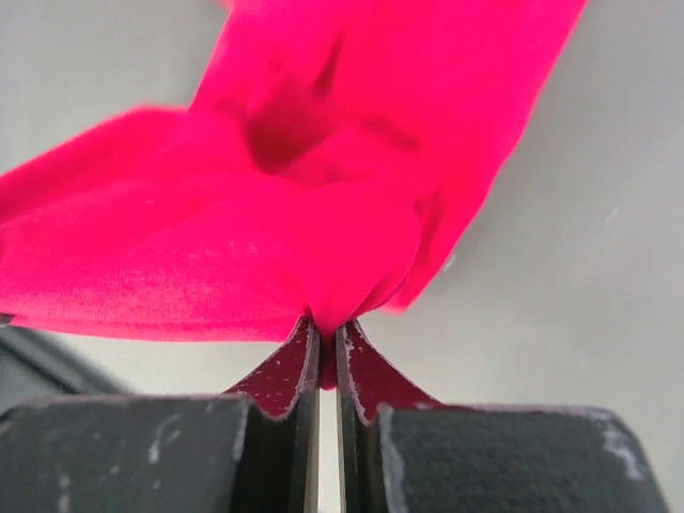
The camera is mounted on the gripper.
- Find the real distance, not the image one, between the spot at [289, 371] and the spot at [211, 81].
- 180 millimetres
- Looking at this photo, what's the depth of the spot at [289, 371]?
- 88 millimetres
- Farther one, the spot at [236, 261] or the spot at [677, 369]?
- the spot at [677, 369]
- How far away from the viewer does the spot at [169, 468] sit?
- 30 millimetres
- what is distance of the spot at [211, 81] to the camera
- 215 millimetres
- Compute the depth of the spot at [509, 343] in camera coordinates.
- 225 millimetres
- Between the spot at [169, 468] and the spot at [591, 262], how far is it?
- 224 millimetres
- Please report the distance between the lens and the spot at [591, 262].
- 207 millimetres
